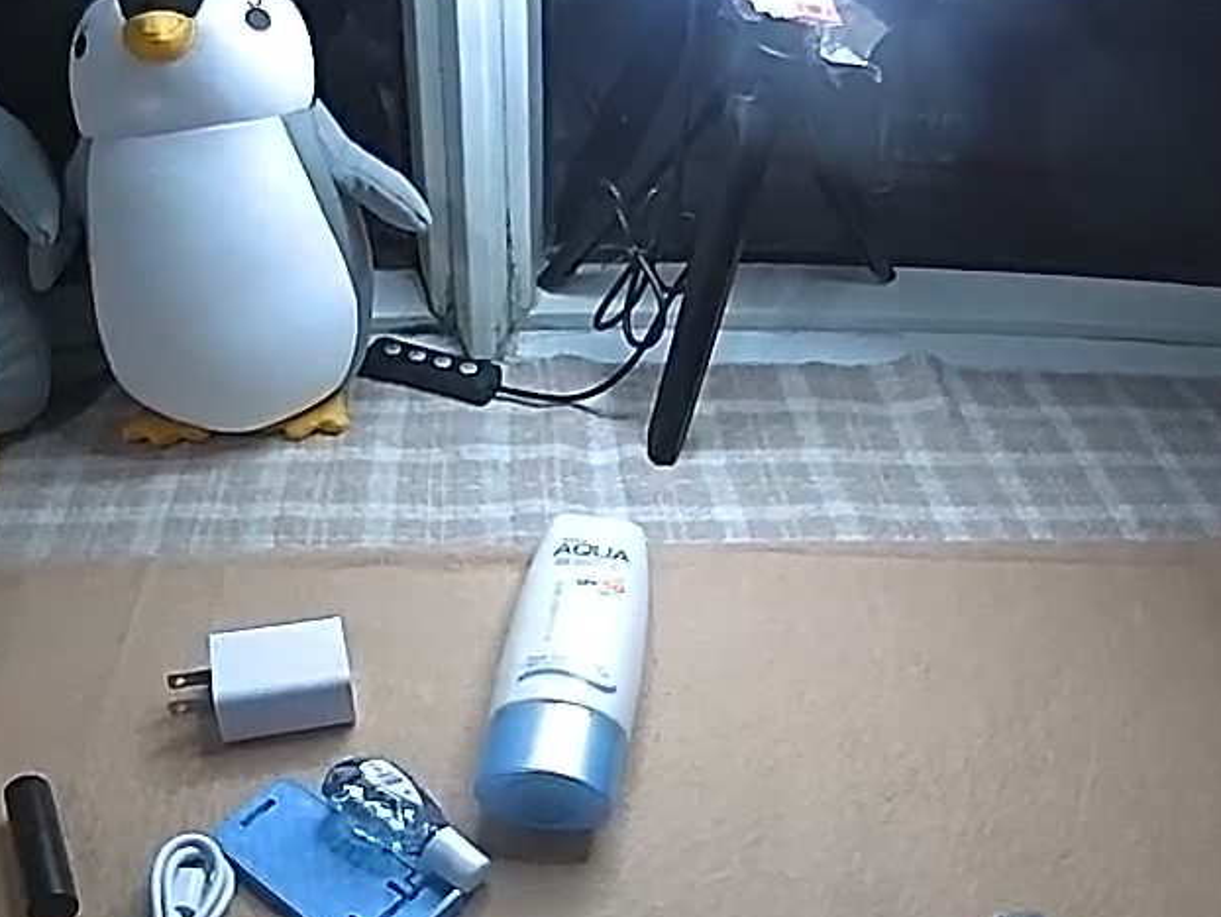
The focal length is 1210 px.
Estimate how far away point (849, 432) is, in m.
0.54
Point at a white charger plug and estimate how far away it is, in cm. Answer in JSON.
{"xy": [277, 682], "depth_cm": 39.8}
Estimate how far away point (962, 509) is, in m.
0.49
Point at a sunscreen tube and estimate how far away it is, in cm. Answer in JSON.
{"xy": [572, 668], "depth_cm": 38.8}
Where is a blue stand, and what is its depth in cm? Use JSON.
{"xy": [346, 878], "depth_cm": 35.6}
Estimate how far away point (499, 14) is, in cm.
49.2
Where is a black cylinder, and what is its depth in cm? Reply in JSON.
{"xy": [42, 849], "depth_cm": 35.6}
